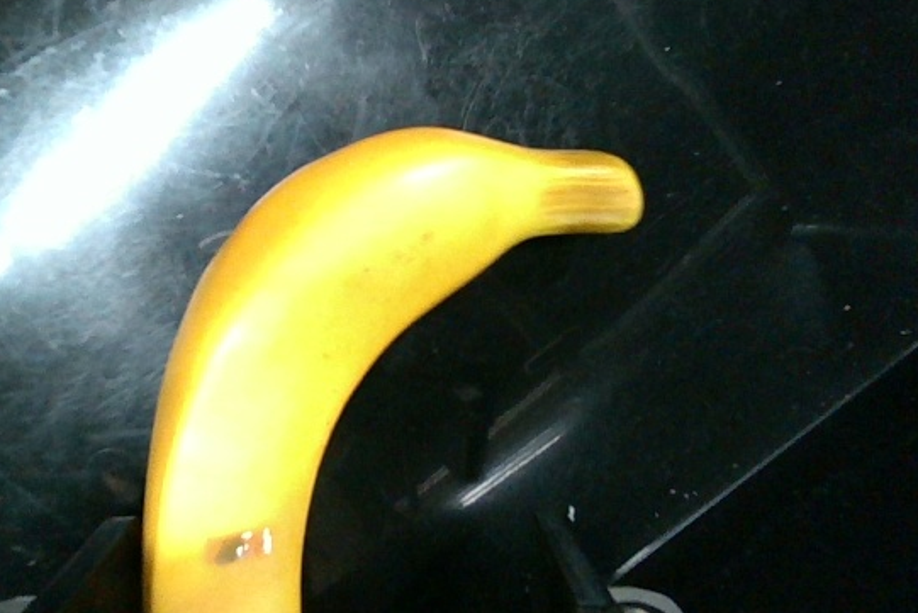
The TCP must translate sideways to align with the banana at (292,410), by 0.7cm left.
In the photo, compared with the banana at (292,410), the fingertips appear lower.
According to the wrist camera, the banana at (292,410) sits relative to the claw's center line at 4.0cm up.
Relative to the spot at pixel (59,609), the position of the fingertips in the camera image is higher.
